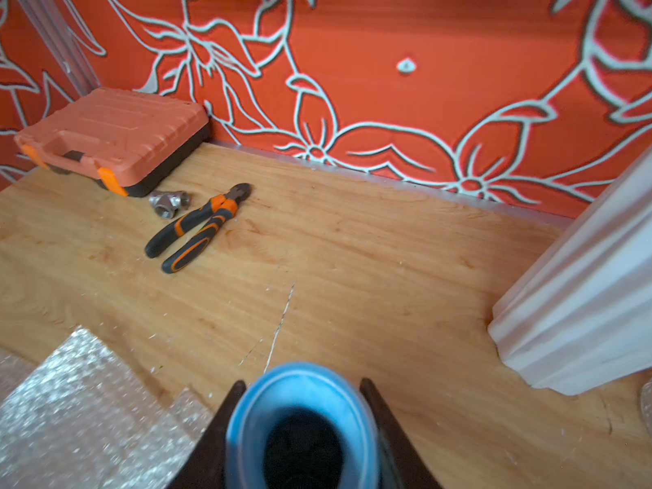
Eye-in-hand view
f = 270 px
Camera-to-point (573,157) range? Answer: approximately 0.336 m
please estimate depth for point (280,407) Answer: approximately 0.078 m
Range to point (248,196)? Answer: approximately 0.397 m
